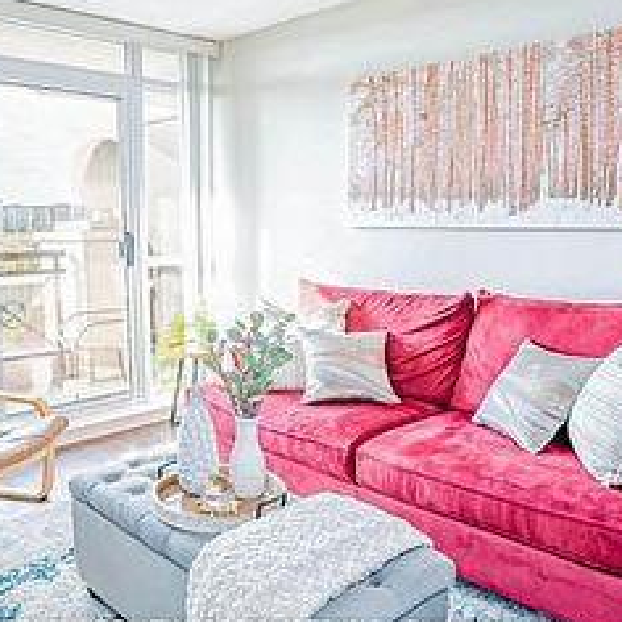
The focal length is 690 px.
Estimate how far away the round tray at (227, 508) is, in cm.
198.0
